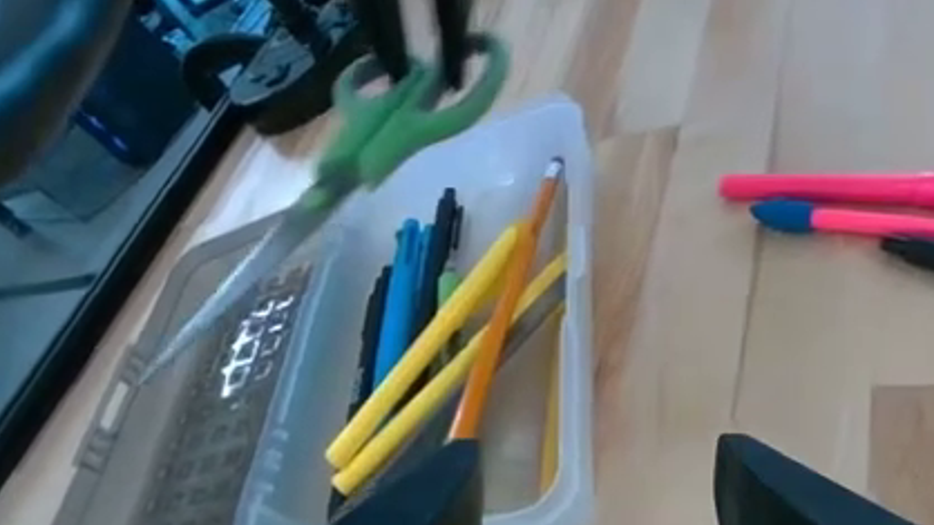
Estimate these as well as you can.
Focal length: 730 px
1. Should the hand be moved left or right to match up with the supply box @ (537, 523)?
Left, I think.
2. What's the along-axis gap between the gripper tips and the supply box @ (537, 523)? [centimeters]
Roughly 9.0 centimeters.
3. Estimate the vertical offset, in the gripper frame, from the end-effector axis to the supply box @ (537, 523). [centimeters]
It's 6.9 centimeters down in the gripper's frame.
